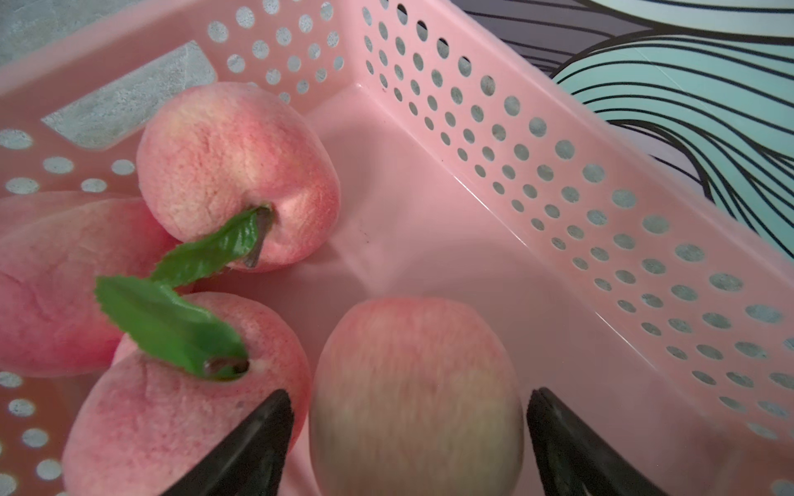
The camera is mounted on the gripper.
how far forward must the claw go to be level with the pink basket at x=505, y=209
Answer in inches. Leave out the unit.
3.7

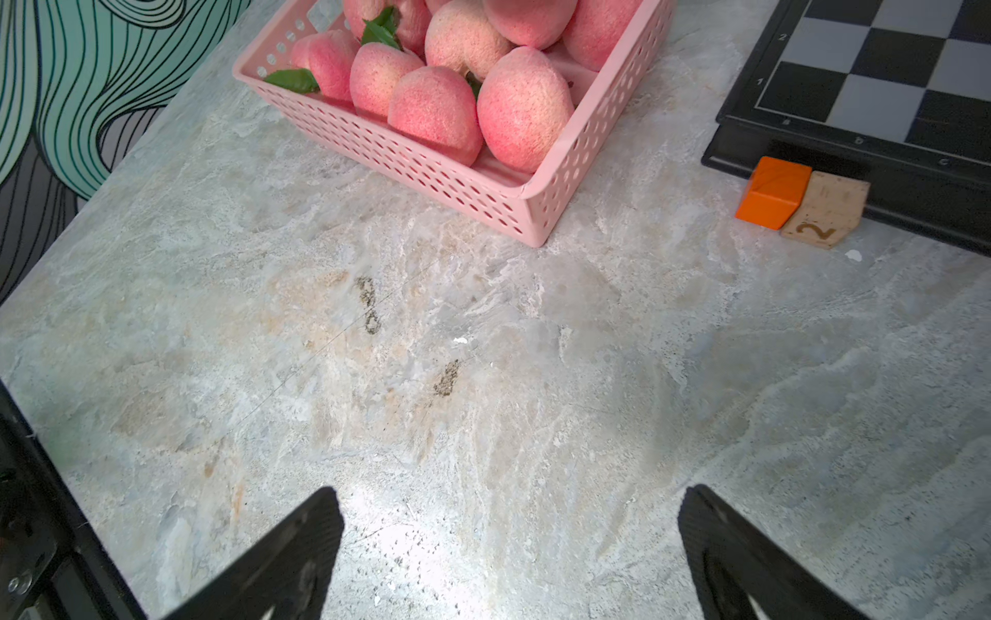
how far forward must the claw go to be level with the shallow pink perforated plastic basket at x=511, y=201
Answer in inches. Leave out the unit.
6.5

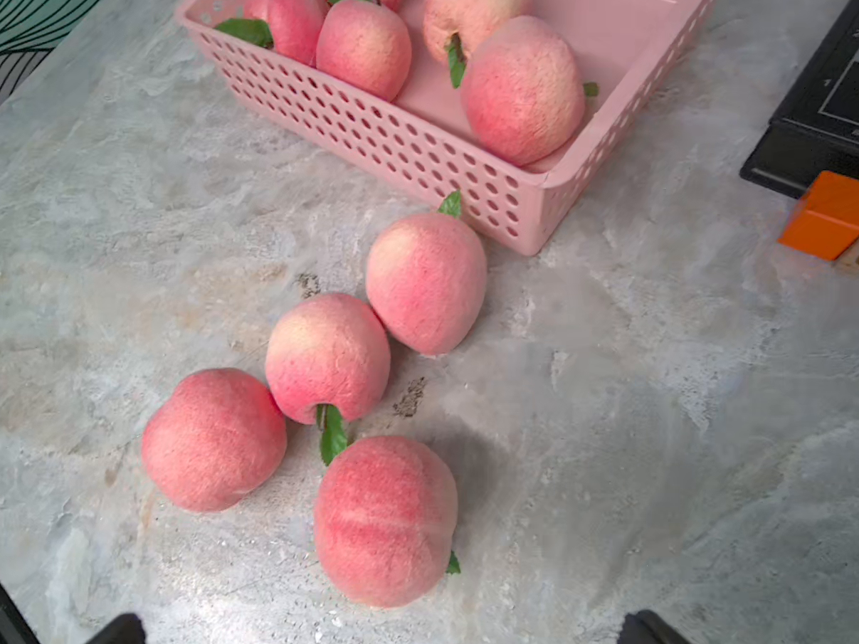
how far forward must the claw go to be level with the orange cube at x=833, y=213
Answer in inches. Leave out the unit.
8.1

